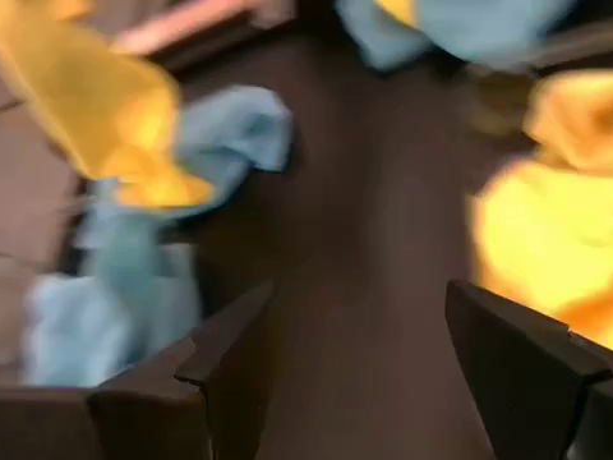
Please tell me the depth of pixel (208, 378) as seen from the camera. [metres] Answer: 0.061 m
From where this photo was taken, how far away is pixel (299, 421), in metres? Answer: 0.329 m
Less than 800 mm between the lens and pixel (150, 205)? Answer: yep
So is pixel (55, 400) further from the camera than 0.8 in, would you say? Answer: yep
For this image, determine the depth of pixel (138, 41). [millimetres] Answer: 711 mm
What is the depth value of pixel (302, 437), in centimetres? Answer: 32.2 cm
